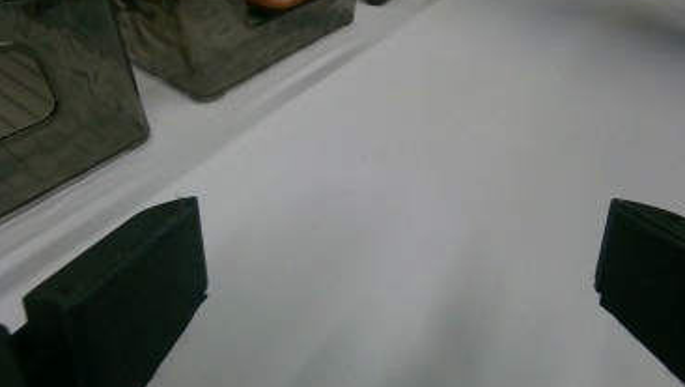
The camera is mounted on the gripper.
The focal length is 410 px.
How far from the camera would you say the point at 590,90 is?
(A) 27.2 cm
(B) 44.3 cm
(A) 27.2 cm
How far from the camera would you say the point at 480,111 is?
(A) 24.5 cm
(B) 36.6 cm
(A) 24.5 cm
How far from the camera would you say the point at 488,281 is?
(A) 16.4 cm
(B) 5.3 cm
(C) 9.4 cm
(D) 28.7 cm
(A) 16.4 cm
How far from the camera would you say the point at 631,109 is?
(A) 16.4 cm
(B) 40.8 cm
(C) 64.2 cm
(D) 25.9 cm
(D) 25.9 cm
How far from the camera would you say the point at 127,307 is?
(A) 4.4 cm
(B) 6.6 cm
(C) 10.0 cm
(B) 6.6 cm
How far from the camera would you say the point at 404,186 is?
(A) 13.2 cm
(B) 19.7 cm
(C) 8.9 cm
(B) 19.7 cm
